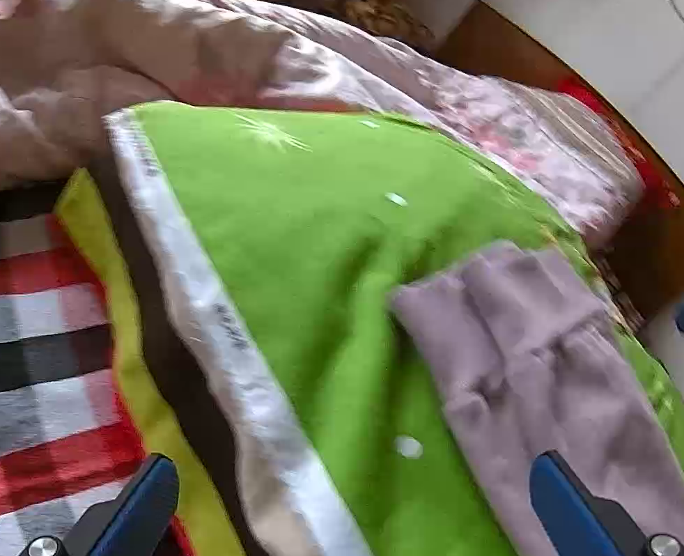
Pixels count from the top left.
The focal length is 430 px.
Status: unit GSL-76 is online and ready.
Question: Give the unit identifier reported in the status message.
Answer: GSL-76

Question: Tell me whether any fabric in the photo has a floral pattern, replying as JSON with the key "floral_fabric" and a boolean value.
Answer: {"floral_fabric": true}

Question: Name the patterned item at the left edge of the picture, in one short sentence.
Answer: It is a checked cloth in red, black and white.

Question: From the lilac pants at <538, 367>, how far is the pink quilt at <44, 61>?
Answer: 485 mm

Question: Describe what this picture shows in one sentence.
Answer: A gripper is held above a bed covered with colourful bedding, with a folded lilac garment lying on top.

